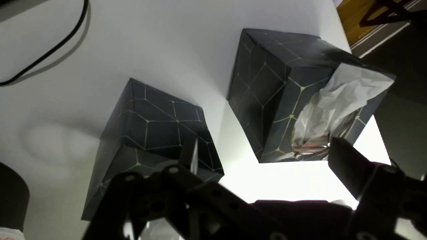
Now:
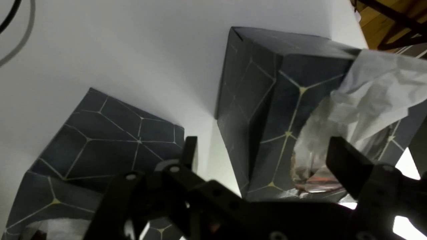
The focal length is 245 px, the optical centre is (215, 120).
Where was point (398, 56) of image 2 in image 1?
[362, 68]
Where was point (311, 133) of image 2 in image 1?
[305, 115]
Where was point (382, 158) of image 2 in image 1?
[351, 130]
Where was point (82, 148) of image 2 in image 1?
[146, 127]
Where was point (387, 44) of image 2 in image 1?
[367, 21]
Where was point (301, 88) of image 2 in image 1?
[301, 87]
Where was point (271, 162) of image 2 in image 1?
[278, 134]
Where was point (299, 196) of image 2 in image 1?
[295, 157]
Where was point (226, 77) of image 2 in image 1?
[238, 69]
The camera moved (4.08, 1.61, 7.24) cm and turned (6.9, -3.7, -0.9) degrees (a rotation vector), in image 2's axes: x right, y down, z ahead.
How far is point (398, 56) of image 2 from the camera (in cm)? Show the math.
Same point in image 1: (362, 68)
Lens distortion: small
Corrected for the turn = (362, 68) rotated by (-6.9, 3.7, 0.9) degrees = (382, 99)
Shift in y = 99 - 56 = 43 px
Pixels from centre = 99 - 120 = -21 px
Depth = (focal length · move down - pixels from centre · move ahead) / shift = (245 · 1.61 - (-21) · 7.24) / 43 = (394.45 - (-152.04)) / 43 = 546.49 / 43 = 12.7 cm
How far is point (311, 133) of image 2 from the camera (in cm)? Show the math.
Same point in image 1: (305, 115)
Lens distortion: small
Corrected for the turn = (305, 115) rotated by (-6.9, 3.7, 0.9) degrees = (324, 146)
Shift in x = 324 - 311 = 13 px
Pixels from centre = 324 - 215 = 109 px
Depth = (focal length · move right - pixels from centre · move ahead) / shift = (245 · 4.08 - 109 · 7.24) / 13 = (999.6 - 789.16) / 13 = 210.44 / 13 = 16.2 cm
